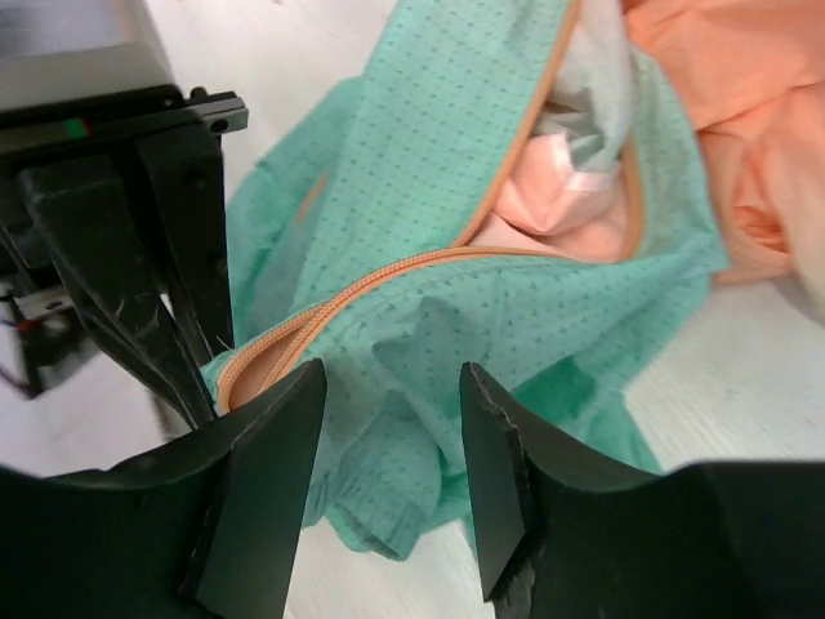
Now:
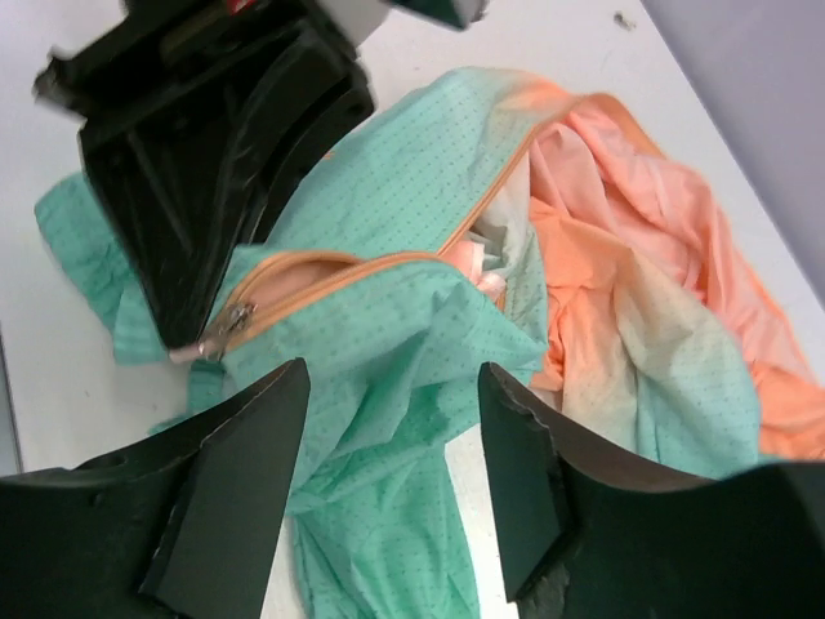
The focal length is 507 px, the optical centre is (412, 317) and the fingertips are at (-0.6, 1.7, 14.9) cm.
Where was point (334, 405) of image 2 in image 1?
[400, 437]
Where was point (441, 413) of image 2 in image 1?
[583, 373]
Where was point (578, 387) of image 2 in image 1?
[821, 258]
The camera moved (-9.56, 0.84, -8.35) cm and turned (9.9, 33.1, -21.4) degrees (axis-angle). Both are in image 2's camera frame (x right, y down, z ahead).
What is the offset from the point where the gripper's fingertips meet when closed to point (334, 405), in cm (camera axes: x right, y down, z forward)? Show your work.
In image 1: (400, 437)
Lens distortion: small
With the camera's turn undone = (400, 437) rotated by (-9.9, -33.1, 21.4) degrees = (-26, 495)
Disparity in x = -26 − 334 = -360 px
Pixels from centre = -26 − 412 = -438 px
Depth = (focal length × move right − pixels from centre × move ahead) ÷ disparity = (507 × (-9.56) − (-438) × (-8.35)) ÷ (-360) = (-4846.92 − 3657.3) ÷ (-360) = -8504.22 ÷ (-360) = 23.6 cm
Right of the camera = (x − centre x) × depth ÷ focal length = (334 − 412) × 23.6 ÷ 507 = -3.6 cm
Down from the camera = (y − centre y) × depth ÷ focal length = (405 − 317) × 23.6 ÷ 507 = 4.1 cm
From the fingertips = (right, down, depth) − fingertips = (-3.6, 4.1, 23.6) − (-0.6, 1.7, 14.9) = (-3.0, 2.4, 8.7) cm
Between the fingers? no
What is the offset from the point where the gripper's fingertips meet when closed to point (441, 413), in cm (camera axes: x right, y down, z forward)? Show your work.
In image 1: (583, 373)
Lens distortion: small
With the camera's turn undone = (583, 373) rotated by (-9.9, -33.1, 21.4) degrees = (237, 469)
Disparity in x = 237 − 441 = -204 px
Pixels from centre = 237 − 412 = -175 px
Depth = (focal length × move right − pixels from centre × move ahead) ÷ disparity = (507 × (-9.56) − (-175) × (-8.35)) ÷ (-204) = (-4846.92 − 1461.25) ÷ (-204) = -6308.17 ÷ (-204) = 30.9 cm
Right of the camera = (x − centre x) × depth ÷ focal length = (441 − 412) × 30.9 ÷ 507 = 1.8 cm
Down from the camera = (y − centre y) × depth ÷ focal length = (413 − 317) × 30.9 ÷ 507 = 5.9 cm
From the fingertips = (right, down, depth) − fingertips = (1.8, 5.9, 30.9) − (-0.6, 1.7, 14.9) = (2.4, 4.2, 16.0) cm
Between the fingers? no
